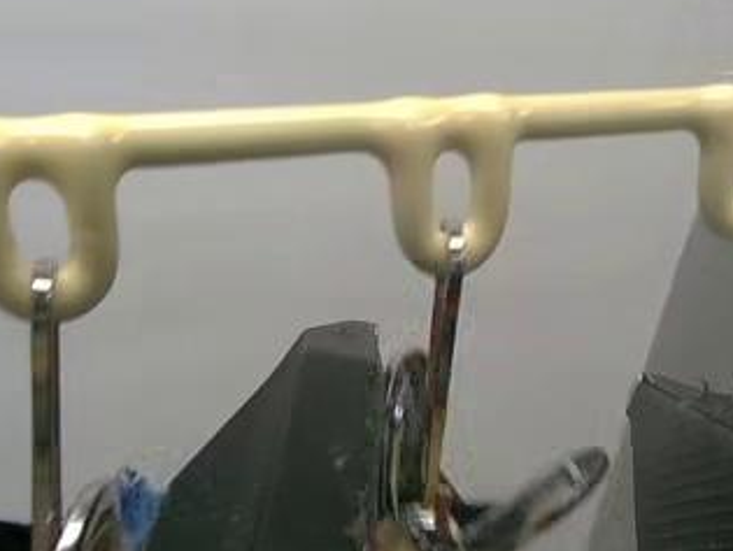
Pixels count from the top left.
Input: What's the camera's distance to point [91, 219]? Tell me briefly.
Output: Point [91, 219] sits about 10.3 cm away.
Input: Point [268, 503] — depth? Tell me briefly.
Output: Depth: 6.9 cm.
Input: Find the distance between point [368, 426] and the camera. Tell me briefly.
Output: About 7.8 cm from the camera.
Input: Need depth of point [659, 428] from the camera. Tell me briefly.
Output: 9.0 cm.
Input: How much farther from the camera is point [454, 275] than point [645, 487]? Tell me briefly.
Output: Estimated 2.9 cm.
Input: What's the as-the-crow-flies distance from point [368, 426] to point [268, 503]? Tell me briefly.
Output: About 1.3 cm, straight-line.
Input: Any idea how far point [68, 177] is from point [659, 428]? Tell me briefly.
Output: That's roughly 6.7 cm.
